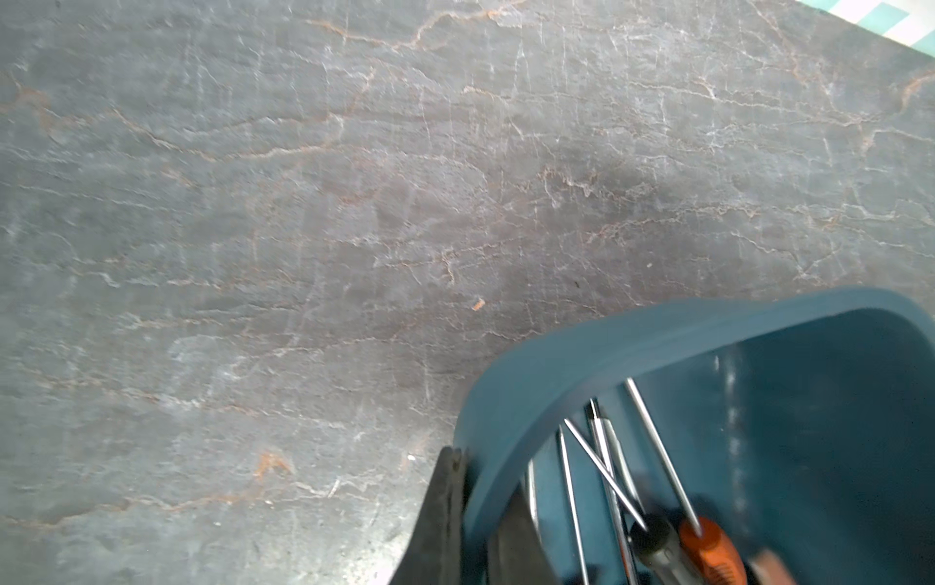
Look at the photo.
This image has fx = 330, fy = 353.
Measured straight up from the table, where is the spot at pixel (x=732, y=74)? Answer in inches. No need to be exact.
approximately 0 inches

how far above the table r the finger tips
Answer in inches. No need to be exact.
approximately 4 inches

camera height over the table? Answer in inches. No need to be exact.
approximately 8 inches

